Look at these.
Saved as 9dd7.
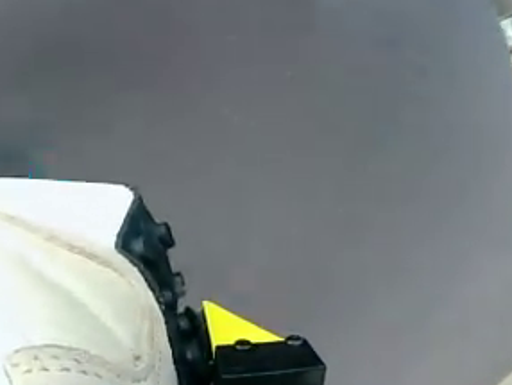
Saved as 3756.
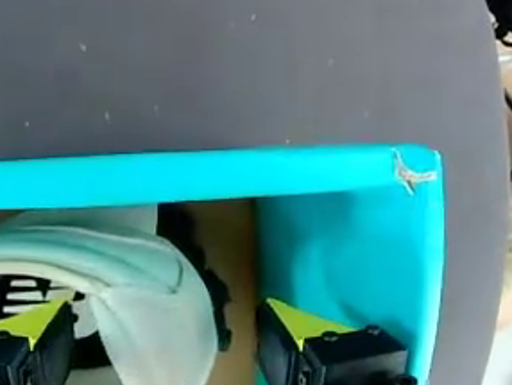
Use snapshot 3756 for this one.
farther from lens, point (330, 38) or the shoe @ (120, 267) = Point (330, 38)
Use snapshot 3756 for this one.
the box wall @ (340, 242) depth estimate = 11.5 cm
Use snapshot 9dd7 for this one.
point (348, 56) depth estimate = 39.1 cm
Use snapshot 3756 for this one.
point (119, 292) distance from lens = 9.6 cm
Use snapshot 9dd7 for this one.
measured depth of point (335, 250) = 42.0 cm
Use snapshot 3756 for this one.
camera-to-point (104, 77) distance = 18.4 cm
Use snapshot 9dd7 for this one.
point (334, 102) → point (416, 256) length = 22.1 cm
